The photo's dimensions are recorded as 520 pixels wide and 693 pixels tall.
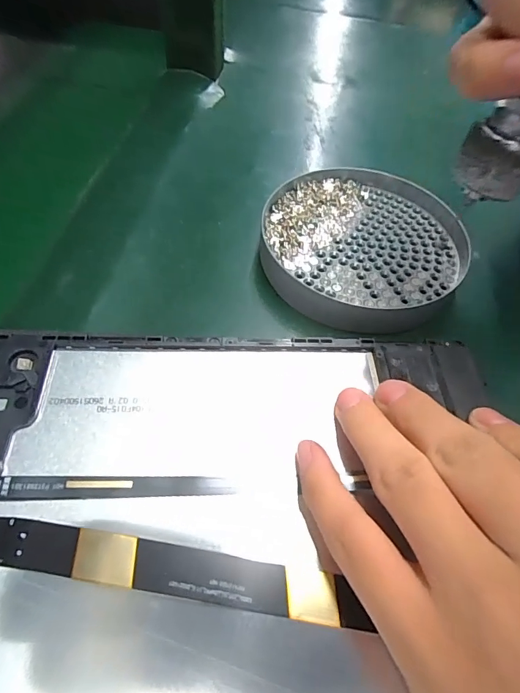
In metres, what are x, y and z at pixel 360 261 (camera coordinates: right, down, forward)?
(0.056, -0.047, 0.229)

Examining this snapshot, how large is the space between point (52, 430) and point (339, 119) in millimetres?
317

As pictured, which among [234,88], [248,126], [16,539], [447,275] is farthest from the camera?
[234,88]

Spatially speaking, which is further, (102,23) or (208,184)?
(102,23)

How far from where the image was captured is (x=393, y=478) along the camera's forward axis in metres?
0.121

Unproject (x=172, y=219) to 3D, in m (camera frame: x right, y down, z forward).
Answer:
(-0.053, -0.077, 0.253)

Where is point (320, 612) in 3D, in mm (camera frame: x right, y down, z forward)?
(18, 78, 122)

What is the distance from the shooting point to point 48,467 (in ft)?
0.452

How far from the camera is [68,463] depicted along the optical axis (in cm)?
14.0

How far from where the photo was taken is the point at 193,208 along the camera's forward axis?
263mm

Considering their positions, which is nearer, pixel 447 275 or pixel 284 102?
pixel 447 275

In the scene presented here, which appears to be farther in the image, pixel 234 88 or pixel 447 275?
pixel 234 88

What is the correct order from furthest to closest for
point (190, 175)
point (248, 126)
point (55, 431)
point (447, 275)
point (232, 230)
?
point (248, 126) → point (190, 175) → point (232, 230) → point (447, 275) → point (55, 431)

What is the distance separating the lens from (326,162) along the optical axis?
304 mm

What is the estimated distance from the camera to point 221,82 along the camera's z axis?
1.169 feet

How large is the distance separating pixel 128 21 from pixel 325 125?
254mm

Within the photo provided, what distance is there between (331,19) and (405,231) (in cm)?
89.4

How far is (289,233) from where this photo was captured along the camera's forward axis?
234mm

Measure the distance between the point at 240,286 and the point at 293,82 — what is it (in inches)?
9.78

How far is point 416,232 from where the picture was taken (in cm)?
24.6

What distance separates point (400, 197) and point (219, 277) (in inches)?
5.06

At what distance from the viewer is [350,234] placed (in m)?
0.241
